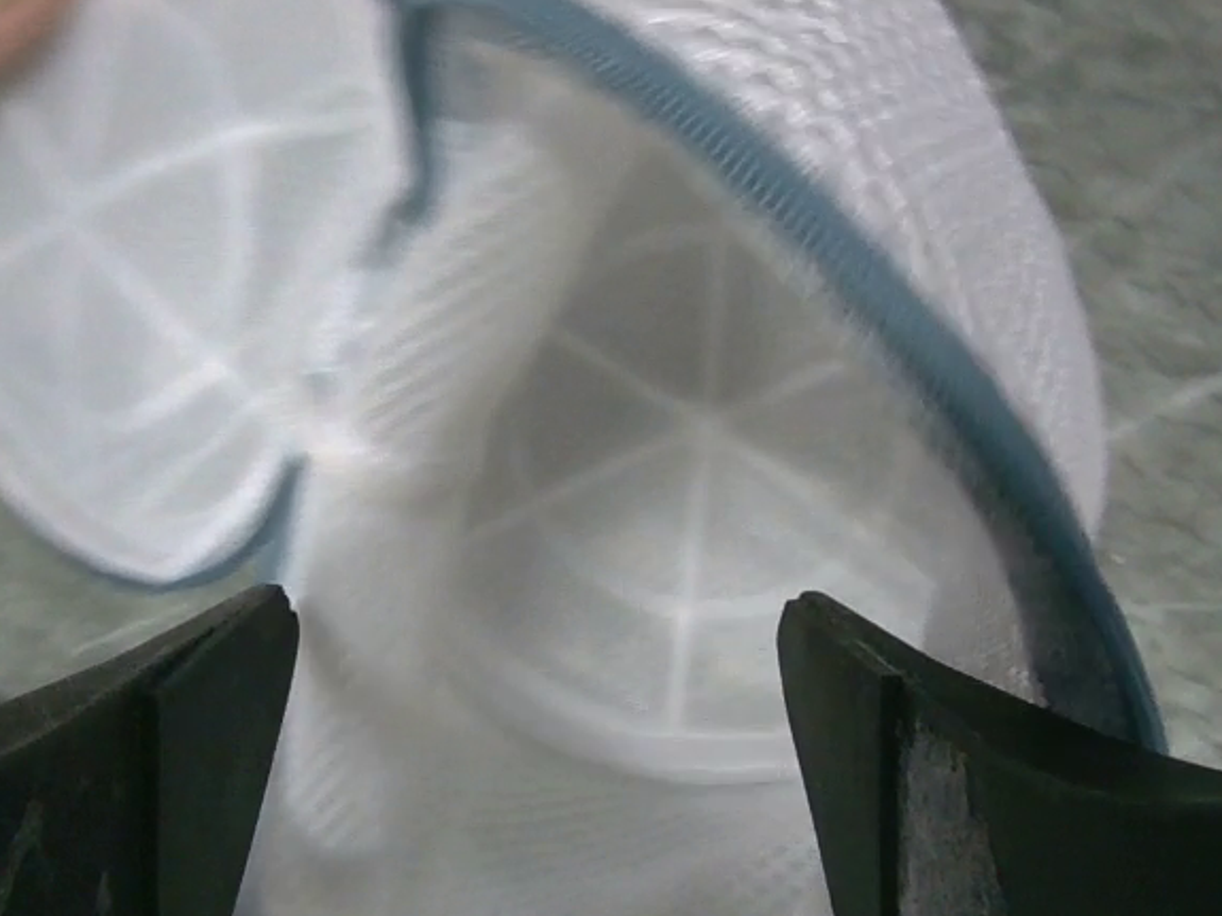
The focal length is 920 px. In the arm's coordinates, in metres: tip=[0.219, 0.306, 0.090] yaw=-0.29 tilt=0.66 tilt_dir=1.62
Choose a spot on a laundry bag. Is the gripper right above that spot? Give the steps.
Laundry bag: at (702, 362)
Going straight down, the gripper lands at: (629, 498)
Gap right in the picture ≈ 0.017 m
Gap up in the picture ≈ 0.032 m
Picture right, in the arm's axes = (cos(yaw), sin(yaw)) = (cos(-0.29), sin(-0.29)) = (0.958, -0.286)
Picture up, in the arm's axes = (-sin(yaw), cos(yaw)) = (0.286, 0.958)
Move = gap right · picture right + gap up · picture up = 0.017 · (0.958, -0.286) + 0.032 · (0.286, 0.958) = (0.025, 0.026) m
New position = tip + move = (0.219, 0.306) + (0.025, 0.026) = (0.244, 0.332) m
Distance to move = √(0.025² + 0.026²) = 0.036 m
Lined up (within 0.02 m)? 0.036 ≥ 0.02, so no
